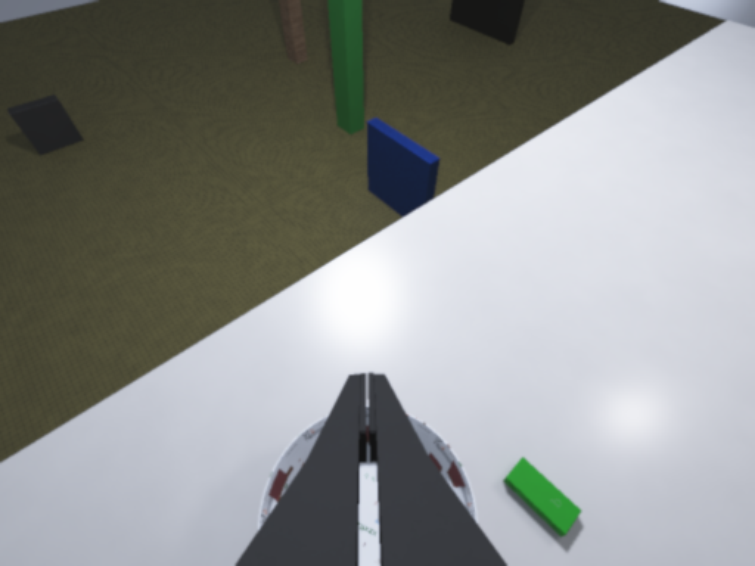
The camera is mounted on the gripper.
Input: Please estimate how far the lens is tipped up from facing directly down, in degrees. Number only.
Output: 38
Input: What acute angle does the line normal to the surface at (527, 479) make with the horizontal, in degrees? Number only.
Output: 90
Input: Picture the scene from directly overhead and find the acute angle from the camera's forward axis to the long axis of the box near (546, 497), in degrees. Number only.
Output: 44
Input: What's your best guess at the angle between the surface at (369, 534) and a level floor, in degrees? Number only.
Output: 0
